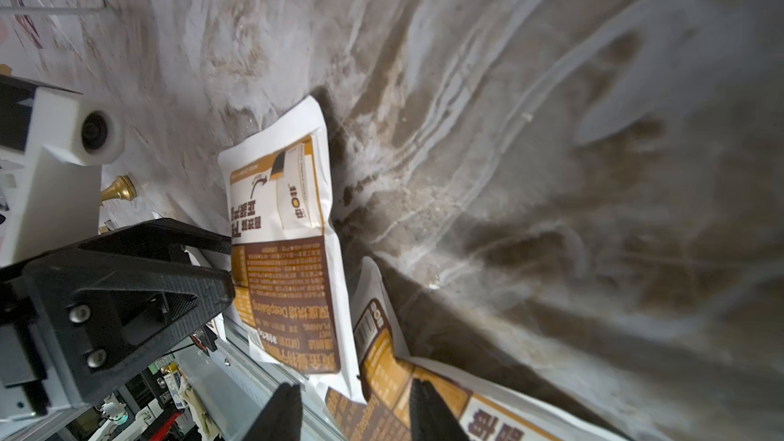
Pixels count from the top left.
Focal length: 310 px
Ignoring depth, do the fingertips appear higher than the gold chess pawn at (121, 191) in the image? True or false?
False.

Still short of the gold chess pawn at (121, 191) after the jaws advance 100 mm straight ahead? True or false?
True.

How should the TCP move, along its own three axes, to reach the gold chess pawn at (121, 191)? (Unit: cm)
left: 27.1 / down: 3.8 / forward: 26.3

